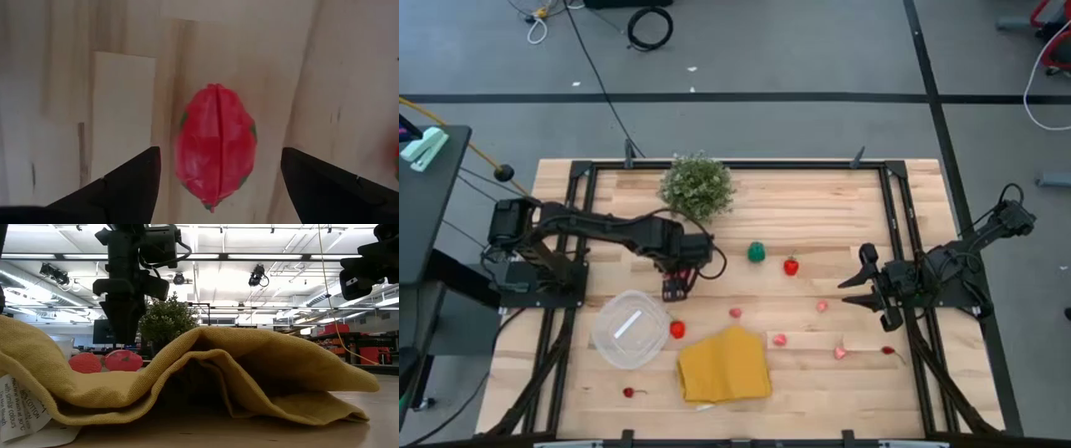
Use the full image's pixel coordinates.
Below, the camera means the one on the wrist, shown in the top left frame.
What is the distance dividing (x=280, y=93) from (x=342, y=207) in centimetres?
9.9

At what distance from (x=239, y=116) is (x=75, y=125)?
0.397 ft

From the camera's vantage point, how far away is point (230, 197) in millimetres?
178

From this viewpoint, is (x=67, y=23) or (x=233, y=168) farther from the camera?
(x=67, y=23)

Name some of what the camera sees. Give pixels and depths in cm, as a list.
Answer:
- red fruit [216,145]: 11.6 cm

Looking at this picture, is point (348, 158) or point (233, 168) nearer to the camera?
point (233, 168)

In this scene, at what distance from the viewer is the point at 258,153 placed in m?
0.168

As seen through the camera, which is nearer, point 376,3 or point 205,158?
point 205,158

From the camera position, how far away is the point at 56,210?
0.041 meters

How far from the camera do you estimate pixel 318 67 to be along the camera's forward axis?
0.497 ft

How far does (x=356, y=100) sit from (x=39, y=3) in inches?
8.42

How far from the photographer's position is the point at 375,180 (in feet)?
0.548

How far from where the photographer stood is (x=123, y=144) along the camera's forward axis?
0.173 meters

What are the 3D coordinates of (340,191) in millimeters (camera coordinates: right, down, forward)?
(41, 23, 68)

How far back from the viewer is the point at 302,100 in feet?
0.516

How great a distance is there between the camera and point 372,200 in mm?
60

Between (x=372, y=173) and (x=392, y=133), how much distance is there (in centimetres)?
3.0

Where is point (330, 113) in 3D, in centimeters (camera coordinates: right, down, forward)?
(8.7, 0.1, 15.8)
